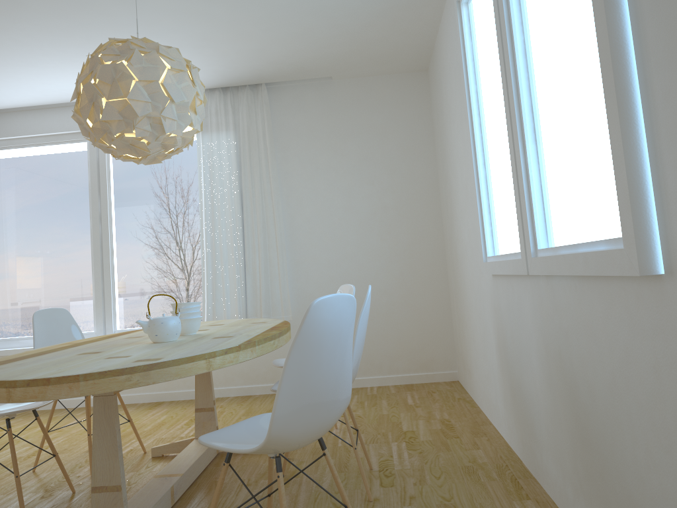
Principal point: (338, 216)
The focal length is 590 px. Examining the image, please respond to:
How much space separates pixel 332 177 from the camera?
5168 mm

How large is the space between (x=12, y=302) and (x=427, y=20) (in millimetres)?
4363

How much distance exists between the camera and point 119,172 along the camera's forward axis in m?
5.39

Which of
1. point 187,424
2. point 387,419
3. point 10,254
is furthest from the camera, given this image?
point 10,254

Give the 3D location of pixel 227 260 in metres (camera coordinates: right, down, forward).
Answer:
(-0.96, 0.37, 5.06)

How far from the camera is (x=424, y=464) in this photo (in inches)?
114

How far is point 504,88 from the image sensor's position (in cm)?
235

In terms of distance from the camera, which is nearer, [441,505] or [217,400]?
[441,505]

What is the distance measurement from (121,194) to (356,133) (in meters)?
2.22

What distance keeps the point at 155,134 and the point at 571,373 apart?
6.67ft

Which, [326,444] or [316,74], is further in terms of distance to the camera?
[316,74]

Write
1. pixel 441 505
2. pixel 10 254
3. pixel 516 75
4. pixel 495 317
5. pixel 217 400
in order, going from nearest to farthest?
1. pixel 516 75
2. pixel 441 505
3. pixel 495 317
4. pixel 217 400
5. pixel 10 254

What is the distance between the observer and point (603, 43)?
1.38 m

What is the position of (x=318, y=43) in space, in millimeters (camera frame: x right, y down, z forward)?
(-152, -1305, 4414)

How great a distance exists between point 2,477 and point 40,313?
90 cm

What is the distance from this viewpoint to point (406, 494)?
2.52 m

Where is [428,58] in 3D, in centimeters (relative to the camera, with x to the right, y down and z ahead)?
(75, -133, 491)

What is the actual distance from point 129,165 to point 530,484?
14.1 ft

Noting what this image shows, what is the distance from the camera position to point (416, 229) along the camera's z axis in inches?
200

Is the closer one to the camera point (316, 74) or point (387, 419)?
point (387, 419)

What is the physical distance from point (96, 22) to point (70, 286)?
8.48ft

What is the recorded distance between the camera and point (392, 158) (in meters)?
5.15

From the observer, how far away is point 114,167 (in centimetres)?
540
